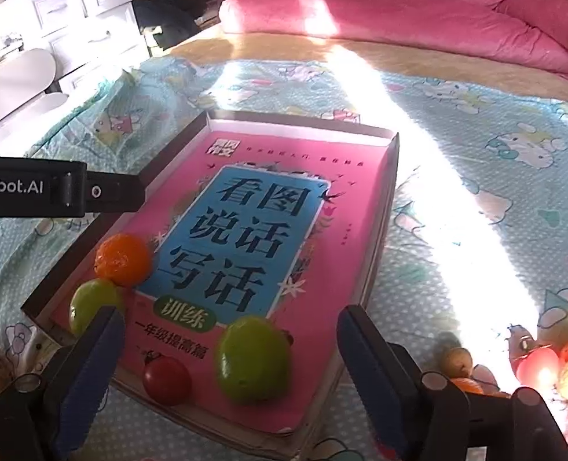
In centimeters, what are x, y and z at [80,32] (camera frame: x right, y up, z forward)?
(-80.6, 81.6, 111.3)

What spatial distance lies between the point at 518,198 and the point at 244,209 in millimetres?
277

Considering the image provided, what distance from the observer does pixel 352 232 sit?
283 millimetres

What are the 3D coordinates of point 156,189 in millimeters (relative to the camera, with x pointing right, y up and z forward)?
(-128, 41, 341)

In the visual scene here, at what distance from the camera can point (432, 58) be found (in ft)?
1.926

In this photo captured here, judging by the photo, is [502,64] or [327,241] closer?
[327,241]

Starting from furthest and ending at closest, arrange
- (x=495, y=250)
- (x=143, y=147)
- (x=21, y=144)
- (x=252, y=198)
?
1. (x=21, y=144)
2. (x=143, y=147)
3. (x=252, y=198)
4. (x=495, y=250)

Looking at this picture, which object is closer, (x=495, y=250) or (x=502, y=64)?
(x=495, y=250)

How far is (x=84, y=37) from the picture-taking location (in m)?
1.136

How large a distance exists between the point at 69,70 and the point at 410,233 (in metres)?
1.412

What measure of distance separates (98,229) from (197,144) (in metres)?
0.161

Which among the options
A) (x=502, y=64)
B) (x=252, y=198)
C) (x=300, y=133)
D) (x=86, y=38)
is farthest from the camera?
(x=86, y=38)

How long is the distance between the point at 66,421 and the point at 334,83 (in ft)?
1.731

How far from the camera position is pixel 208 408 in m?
0.191

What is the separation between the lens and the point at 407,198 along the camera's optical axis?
1.037ft

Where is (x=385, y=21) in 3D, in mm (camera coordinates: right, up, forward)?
(237, 449, 660)

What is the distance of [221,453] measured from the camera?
179 millimetres

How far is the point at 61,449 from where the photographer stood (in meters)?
0.055

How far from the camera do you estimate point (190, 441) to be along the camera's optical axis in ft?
0.602

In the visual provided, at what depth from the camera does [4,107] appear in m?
0.865

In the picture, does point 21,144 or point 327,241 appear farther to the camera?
point 21,144

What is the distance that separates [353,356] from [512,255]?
23.2 centimetres

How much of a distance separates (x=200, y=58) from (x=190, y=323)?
62.4cm
